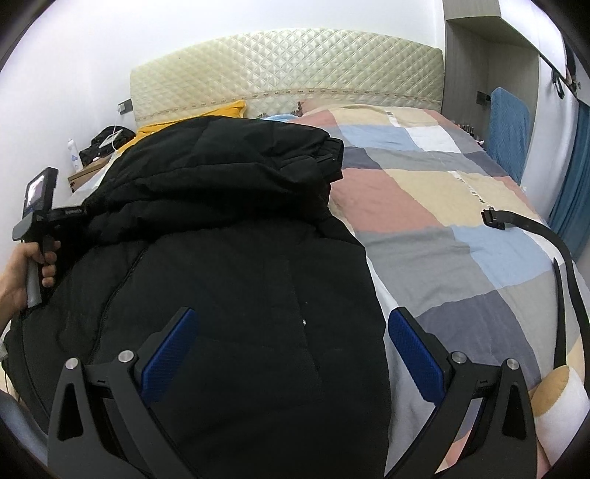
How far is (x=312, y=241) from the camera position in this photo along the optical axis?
0.273 metres

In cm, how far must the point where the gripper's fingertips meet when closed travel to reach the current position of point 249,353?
7.1

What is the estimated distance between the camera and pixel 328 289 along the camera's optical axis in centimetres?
21.8

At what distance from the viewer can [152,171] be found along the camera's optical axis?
0.262 meters

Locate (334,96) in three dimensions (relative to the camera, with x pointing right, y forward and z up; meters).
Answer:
(0.205, 0.928, 0.712)

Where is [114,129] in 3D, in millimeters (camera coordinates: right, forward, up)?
(-1222, 1043, 775)

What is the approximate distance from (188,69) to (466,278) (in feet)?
4.411

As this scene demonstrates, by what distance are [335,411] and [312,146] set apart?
30.5 centimetres

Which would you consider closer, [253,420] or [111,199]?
[253,420]

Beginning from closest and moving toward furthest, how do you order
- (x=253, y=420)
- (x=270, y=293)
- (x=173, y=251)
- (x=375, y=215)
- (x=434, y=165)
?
(x=253, y=420)
(x=270, y=293)
(x=173, y=251)
(x=375, y=215)
(x=434, y=165)

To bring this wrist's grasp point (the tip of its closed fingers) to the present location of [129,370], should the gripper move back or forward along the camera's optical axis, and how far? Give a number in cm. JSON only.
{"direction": "back", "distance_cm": 7.4}

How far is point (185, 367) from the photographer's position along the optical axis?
14.3 centimetres

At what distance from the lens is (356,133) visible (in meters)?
0.682

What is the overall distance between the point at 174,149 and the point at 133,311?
21.8cm

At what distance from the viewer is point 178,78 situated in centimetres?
84.1

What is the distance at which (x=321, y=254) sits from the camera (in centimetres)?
25.5

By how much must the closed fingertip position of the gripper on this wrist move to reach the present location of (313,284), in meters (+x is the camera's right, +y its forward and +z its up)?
(0.020, 0.095, -0.005)

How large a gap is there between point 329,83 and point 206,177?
0.973 m

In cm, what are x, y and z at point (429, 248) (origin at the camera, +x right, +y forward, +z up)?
(20.5, 29.6, -0.9)

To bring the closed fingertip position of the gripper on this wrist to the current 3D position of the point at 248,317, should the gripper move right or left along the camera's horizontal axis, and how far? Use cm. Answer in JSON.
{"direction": "left", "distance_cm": 4.0}

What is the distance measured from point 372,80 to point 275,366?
3.940 ft

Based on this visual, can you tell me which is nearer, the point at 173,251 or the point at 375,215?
the point at 173,251

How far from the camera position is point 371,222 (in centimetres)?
35.2

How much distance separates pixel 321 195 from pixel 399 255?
0.448 feet

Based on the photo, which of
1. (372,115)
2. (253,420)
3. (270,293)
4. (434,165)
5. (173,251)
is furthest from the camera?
(372,115)

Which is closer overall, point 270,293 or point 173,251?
point 270,293

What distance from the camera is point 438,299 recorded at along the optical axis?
0.228 metres
